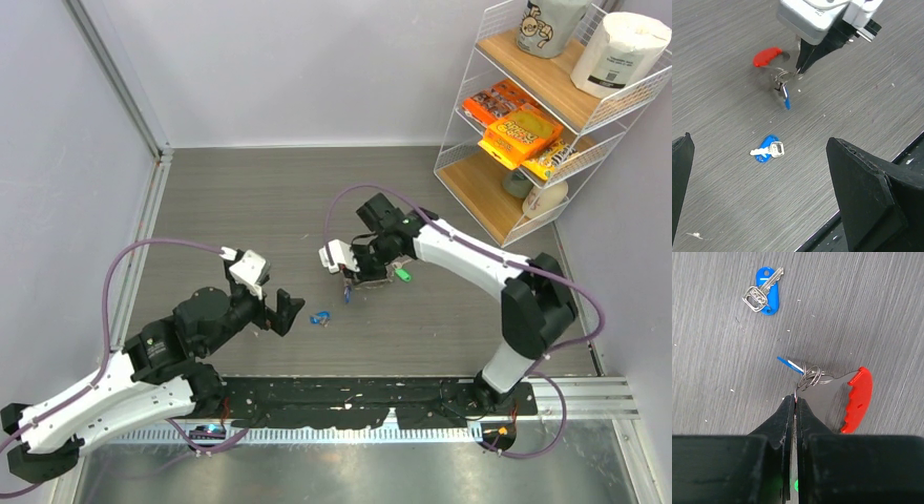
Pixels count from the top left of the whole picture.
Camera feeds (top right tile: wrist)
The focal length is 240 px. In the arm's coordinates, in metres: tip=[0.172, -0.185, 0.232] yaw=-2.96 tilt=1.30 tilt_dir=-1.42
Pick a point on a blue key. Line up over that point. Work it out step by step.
Blue key: at (769, 148)
Where the gripper would land: (749, 187)
Error right in the image ≈ 0.030 m
Error up in the image ≈ 0.059 m
Image right, in the arm's axes = (cos(yaw), sin(yaw)) = (cos(-2.96), sin(-2.96)) = (-0.984, -0.181)
Image up, in the arm's axes = (-sin(yaw), cos(yaw)) = (0.181, -0.984)
Move = error right * image right + error up * image up = 0.030 * (-0.984, -0.181) + 0.059 * (0.181, -0.984) = (-0.019, -0.063) m
Target = tip + move = (0.172, -0.185) + (-0.019, -0.063) = (0.153, -0.248) m
Distance to move = sqrt((-0.019)^2 + (-0.063)^2) = 0.066 m
Lined up already (within 0.02 m)? 0.066 >= 0.02, so no
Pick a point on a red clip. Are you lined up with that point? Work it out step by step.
Red clip: at (767, 57)
Where the gripper would land: (749, 187)
Error right in the image ≈ 0.029 m
Error up in the image ≈ 0.232 m
Image right, in the arm's axes = (cos(yaw), sin(yaw)) = (cos(-2.96), sin(-2.96)) = (-0.984, -0.181)
Image up, in the arm's axes = (-sin(yaw), cos(yaw)) = (0.181, -0.984)
Move = error right * image right + error up * image up = 0.029 * (-0.984, -0.181) + 0.232 * (0.181, -0.984) = (0.013, -0.234) m
Target = tip + move = (0.172, -0.185) + (0.013, -0.234) = (0.185, -0.419) m
Distance to move = sqrt(0.013^2 + (-0.234)^2) = 0.234 m
Lined up (within 0.02 m)? 0.234 >= 0.02, so no
